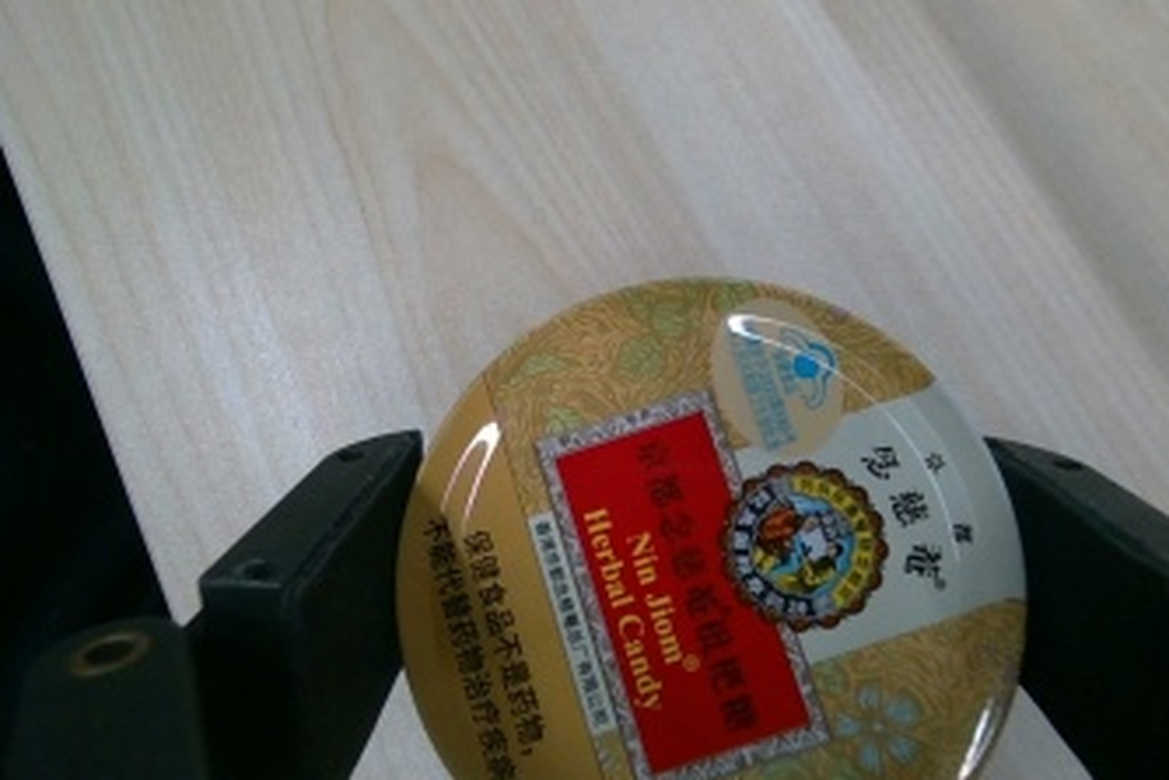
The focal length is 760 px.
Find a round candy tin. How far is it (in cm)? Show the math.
Position in the image: (715, 599)
Edges: (400, 557), (1020, 557)
Span in pixels = 1020 − 400 = 620 px
True span ≈ 6.6 cm
Distance from the camera = focal length × true span / span in pixels = 760 × 6.6 / 620 = 8.1 cm
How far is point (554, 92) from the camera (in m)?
0.136
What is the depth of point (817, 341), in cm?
8.2
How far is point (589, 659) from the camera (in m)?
0.078
